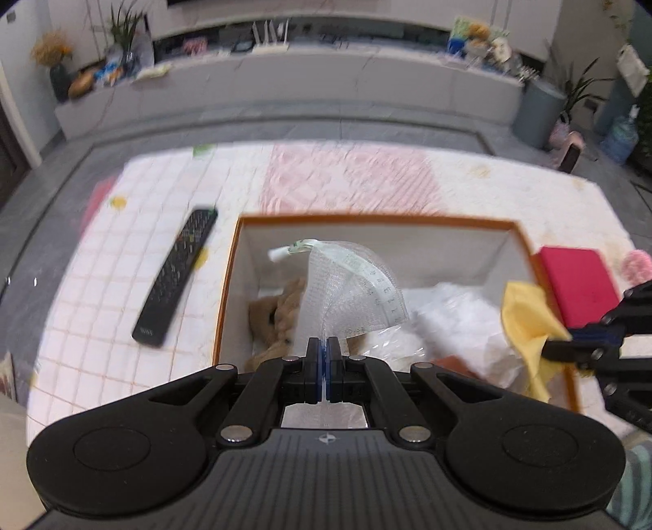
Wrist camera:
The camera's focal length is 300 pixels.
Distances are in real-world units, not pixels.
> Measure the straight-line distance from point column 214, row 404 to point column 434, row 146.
about 147 cm
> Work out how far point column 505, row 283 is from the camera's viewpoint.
about 31 cm
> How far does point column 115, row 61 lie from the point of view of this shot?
about 124 cm
